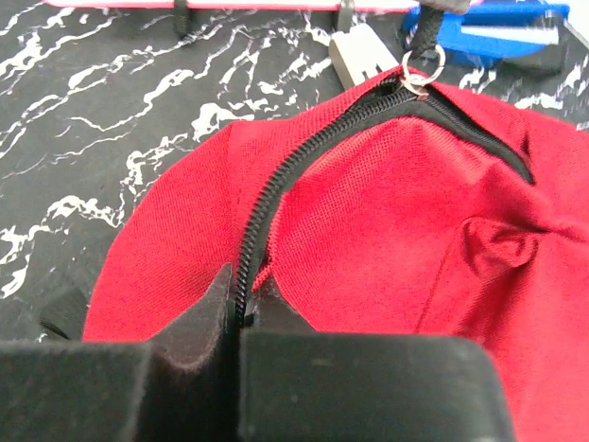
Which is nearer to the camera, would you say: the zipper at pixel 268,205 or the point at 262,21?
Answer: The zipper at pixel 268,205 is closest.
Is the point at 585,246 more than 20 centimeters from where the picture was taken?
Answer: Yep
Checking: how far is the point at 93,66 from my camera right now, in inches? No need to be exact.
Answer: Roughly 15 inches.
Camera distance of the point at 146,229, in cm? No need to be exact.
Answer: It's about 17 centimeters away.
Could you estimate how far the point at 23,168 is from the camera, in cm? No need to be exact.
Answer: About 35 centimeters from the camera.
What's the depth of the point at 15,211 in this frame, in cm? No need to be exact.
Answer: Its depth is about 34 centimeters.
